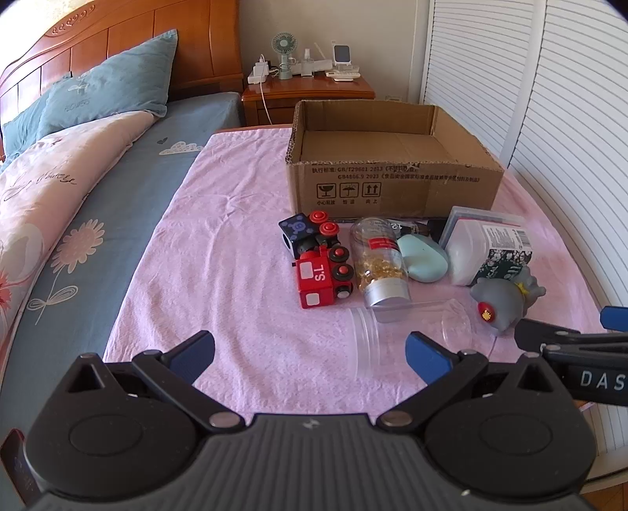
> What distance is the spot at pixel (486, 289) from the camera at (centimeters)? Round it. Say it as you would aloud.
Twenty-two centimetres
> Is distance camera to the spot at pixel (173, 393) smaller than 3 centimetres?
No
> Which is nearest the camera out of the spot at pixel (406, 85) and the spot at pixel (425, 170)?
The spot at pixel (425, 170)
